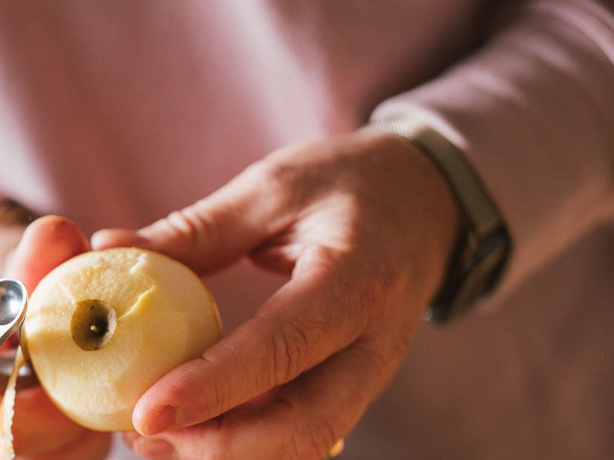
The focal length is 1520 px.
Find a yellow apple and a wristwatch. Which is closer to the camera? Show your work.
Yellow apple: pixel (114, 331), depth ≈ 48.1 cm
Wristwatch: pixel (476, 216), depth ≈ 56.2 cm
Depths: 48.1 < 56.2
Closer to the camera: yellow apple
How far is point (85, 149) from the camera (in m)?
0.613
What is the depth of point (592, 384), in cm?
67.9
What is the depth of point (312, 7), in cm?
56.9
